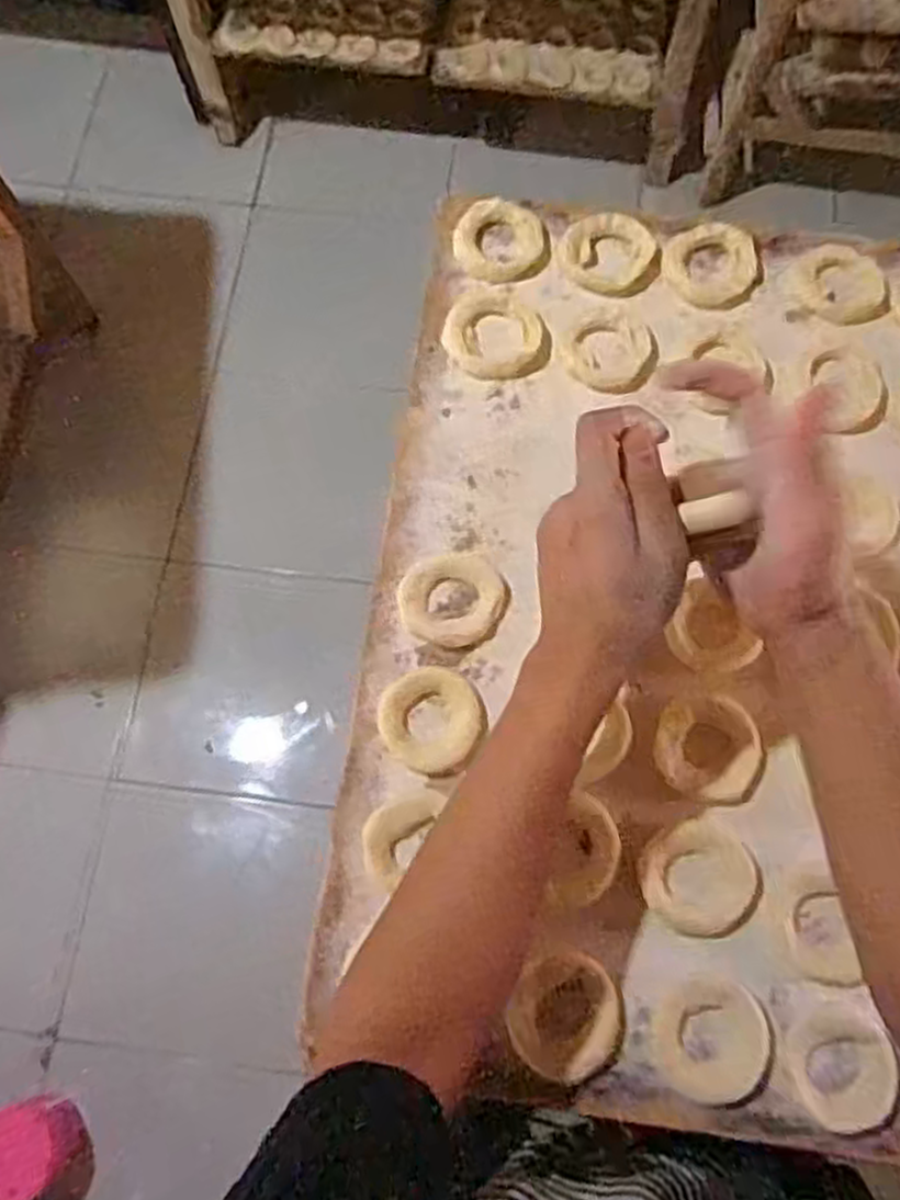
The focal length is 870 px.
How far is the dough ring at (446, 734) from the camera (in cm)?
54.0
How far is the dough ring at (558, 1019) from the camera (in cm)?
49.6
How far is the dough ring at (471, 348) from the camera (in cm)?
61.6
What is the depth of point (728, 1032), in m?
0.487
